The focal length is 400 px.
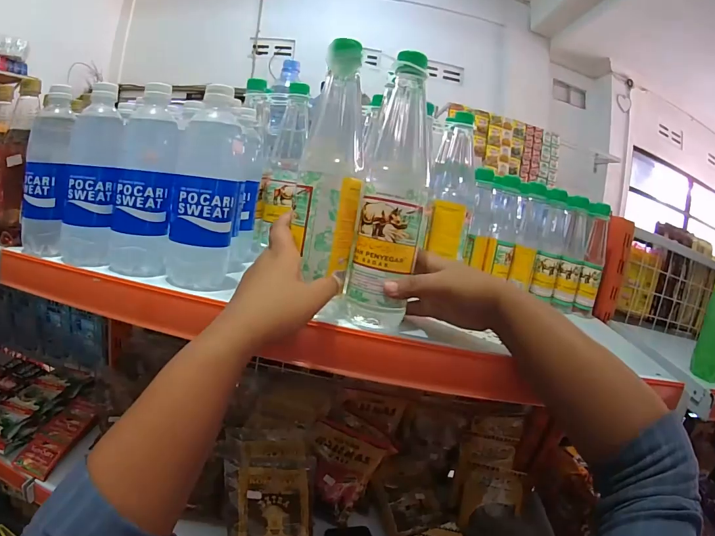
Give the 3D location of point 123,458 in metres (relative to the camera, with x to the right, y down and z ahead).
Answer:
(-0.142, 0.124, 0.204)

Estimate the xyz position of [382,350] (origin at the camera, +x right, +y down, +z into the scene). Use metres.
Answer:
(0.024, 0.074, 0.359)

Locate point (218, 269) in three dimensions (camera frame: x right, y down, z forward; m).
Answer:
(-0.137, 0.001, 0.383)

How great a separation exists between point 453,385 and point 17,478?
2.125 feet

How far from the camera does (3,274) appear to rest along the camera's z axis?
33.7 centimetres

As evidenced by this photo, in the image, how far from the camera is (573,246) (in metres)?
0.60

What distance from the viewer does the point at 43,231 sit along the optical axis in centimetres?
34.4

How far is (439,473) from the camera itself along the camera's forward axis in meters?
0.71

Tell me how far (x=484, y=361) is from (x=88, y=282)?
0.40 metres

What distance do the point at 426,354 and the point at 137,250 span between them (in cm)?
30.7

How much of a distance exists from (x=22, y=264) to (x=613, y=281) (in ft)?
3.06

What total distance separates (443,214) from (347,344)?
0.940 ft

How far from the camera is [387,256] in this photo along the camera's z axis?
0.35m

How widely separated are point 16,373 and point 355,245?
0.74m

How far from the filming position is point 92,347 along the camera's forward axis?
2.485 feet

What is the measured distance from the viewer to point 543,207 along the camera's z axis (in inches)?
23.40

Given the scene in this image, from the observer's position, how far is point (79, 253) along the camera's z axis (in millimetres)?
358

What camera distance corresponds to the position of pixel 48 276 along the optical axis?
339 mm
